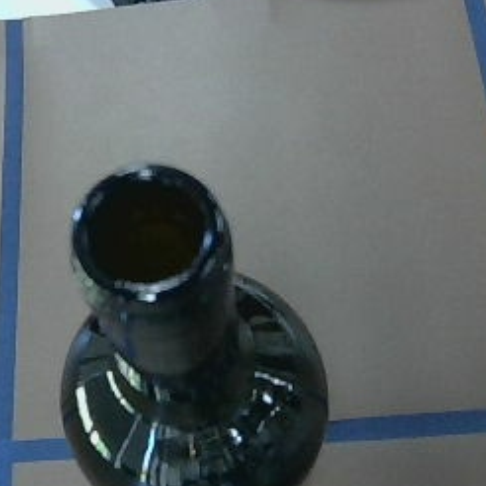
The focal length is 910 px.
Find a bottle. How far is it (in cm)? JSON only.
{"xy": [192, 376], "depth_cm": 19.6}
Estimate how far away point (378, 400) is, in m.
0.389
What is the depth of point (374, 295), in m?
0.409
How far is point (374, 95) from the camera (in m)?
0.451
